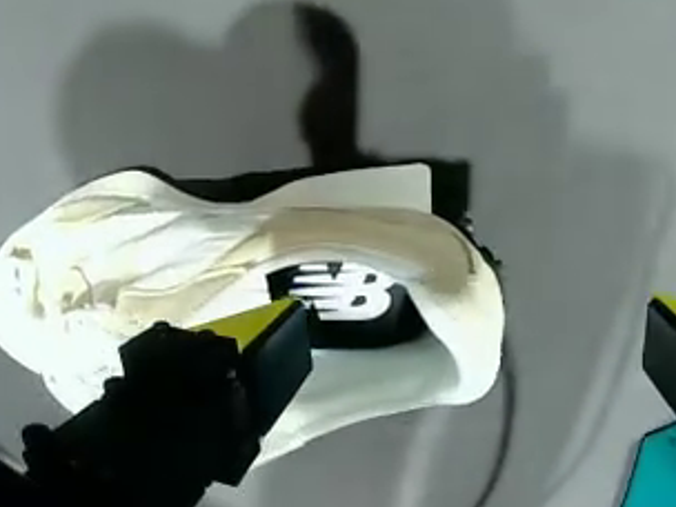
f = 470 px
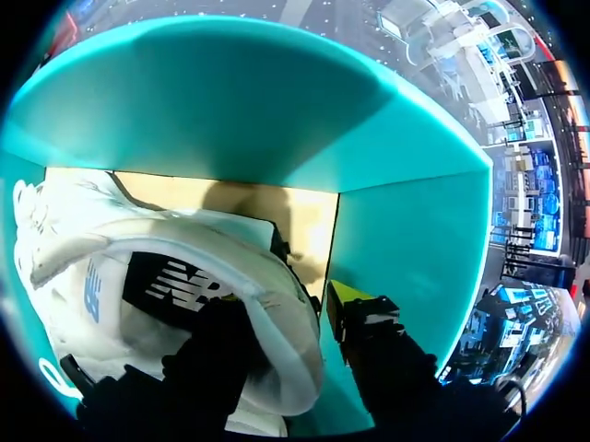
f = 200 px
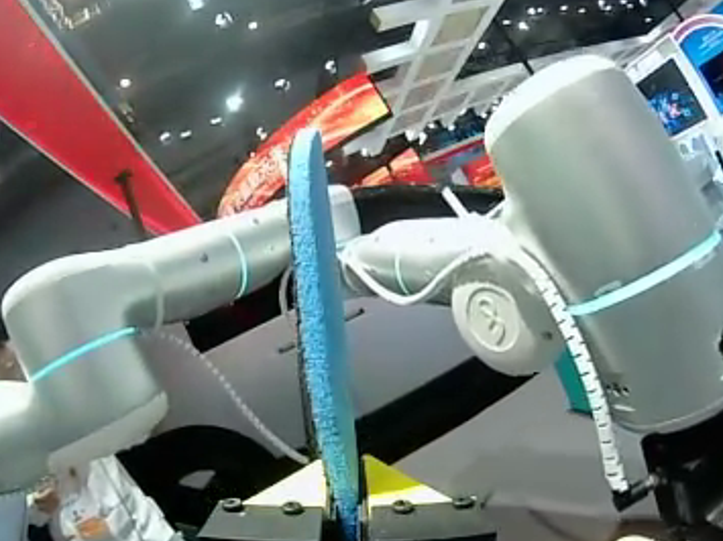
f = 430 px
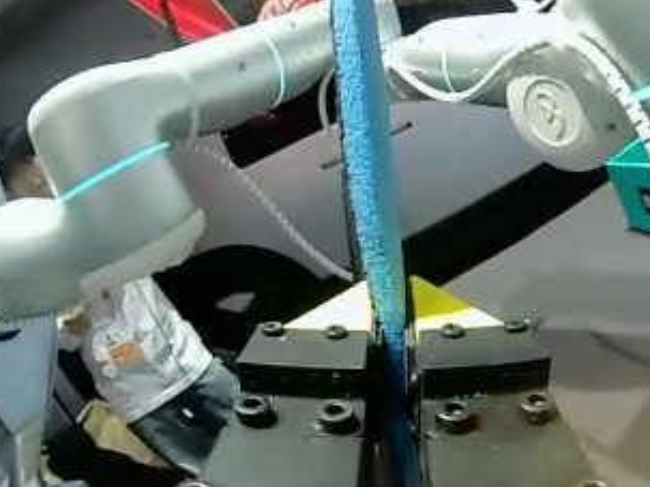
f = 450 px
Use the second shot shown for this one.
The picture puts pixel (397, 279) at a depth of four inches.
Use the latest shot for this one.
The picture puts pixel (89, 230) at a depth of fourteen inches.
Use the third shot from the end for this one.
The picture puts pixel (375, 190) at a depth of five inches.
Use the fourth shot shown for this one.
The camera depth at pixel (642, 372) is seventeen inches.
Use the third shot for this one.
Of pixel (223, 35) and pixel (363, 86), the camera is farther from pixel (363, 86).
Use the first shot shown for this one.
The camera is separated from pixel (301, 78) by nine inches.
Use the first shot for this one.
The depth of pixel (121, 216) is eight inches.
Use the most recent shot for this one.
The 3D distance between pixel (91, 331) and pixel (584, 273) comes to fifty inches.
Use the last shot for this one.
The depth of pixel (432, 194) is one hundred five inches.
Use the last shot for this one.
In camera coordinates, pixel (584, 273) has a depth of twenty-seven inches.
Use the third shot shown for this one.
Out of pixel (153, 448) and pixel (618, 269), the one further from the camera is pixel (153, 448).
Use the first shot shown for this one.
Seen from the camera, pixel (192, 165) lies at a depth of ten inches.
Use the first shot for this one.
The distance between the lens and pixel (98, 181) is nine inches.
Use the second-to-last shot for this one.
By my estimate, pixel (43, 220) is two hundred twenty-three inches from the camera.
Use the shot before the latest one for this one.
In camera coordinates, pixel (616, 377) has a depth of seven inches.
